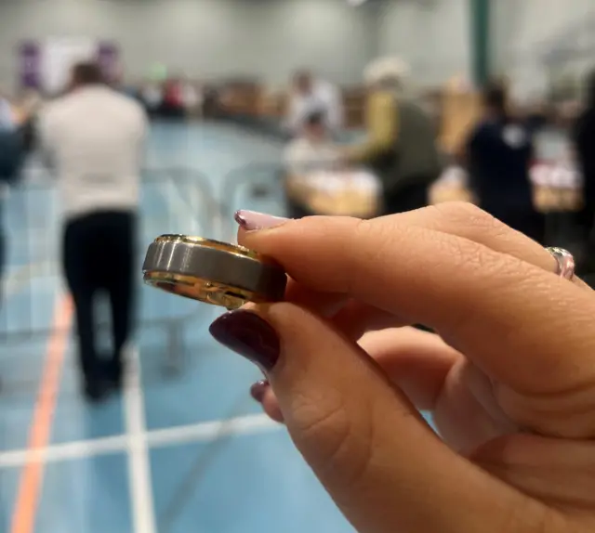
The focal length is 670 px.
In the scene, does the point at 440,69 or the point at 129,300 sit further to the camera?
the point at 440,69

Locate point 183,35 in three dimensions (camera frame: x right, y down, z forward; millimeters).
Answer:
(-3642, -7389, 21453)

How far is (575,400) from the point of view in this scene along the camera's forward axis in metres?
0.54

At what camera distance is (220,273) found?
0.53 metres

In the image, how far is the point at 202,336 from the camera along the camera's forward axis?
14.2 ft

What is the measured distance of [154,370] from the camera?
3775mm

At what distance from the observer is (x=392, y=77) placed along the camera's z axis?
14.3 feet

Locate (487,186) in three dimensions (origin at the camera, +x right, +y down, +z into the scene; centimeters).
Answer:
(117, -50, 414)

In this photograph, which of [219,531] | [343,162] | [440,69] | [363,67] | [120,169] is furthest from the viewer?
[363,67]

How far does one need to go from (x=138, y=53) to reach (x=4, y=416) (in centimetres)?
1987

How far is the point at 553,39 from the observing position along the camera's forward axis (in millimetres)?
12109

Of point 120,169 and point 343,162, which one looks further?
point 343,162

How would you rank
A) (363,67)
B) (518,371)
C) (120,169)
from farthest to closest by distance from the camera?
1. (363,67)
2. (120,169)
3. (518,371)

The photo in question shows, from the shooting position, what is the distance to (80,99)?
121 inches

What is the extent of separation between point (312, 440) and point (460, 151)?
563 cm

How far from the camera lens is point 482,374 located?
0.73 metres

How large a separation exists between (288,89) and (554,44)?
31.6 ft

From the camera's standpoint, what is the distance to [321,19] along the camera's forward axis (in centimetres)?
2212

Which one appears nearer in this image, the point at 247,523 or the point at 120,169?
the point at 247,523

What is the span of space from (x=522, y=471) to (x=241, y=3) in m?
22.8

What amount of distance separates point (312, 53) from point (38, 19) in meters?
8.61

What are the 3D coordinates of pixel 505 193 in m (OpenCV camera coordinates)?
(1.28, -0.45, 4.14)

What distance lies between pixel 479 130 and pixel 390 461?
3868 mm
